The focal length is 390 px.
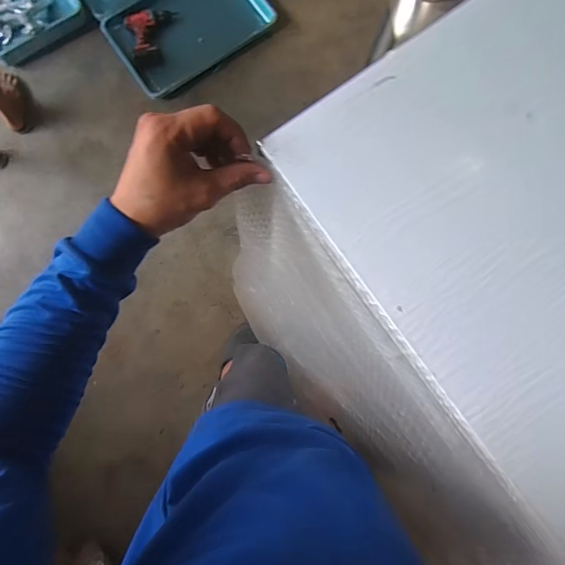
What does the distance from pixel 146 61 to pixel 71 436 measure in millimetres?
1352

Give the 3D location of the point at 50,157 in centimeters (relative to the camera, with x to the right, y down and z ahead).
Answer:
(-88.9, -47.2, 141.8)

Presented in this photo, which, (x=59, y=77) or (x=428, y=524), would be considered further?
(x=59, y=77)

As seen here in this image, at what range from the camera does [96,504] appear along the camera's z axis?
123.2 cm

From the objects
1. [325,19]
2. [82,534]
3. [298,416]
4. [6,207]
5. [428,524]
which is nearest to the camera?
[298,416]

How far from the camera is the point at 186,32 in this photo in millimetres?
1446

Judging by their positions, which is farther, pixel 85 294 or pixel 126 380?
pixel 126 380

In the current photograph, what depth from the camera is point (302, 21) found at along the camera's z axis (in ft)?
5.576

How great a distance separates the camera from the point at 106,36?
4.575ft

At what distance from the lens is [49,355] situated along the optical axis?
0.945ft

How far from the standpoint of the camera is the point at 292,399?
60.9cm

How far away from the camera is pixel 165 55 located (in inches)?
55.86

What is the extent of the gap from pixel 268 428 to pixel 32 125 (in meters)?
1.517

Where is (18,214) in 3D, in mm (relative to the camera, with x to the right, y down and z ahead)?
(-973, -247, 1355)

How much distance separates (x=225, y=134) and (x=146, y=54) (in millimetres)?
1393

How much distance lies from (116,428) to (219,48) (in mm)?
1452

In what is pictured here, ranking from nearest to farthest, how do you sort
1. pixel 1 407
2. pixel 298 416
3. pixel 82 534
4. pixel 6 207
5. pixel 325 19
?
pixel 1 407, pixel 298 416, pixel 82 534, pixel 6 207, pixel 325 19

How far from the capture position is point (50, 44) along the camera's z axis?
1413mm

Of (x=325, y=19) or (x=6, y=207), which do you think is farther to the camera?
(x=325, y=19)

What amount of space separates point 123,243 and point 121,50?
1.450 metres

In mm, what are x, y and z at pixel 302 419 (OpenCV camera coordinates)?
(24, 184, 520)

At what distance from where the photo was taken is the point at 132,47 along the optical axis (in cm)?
138.6

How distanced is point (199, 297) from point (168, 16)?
1.070 m
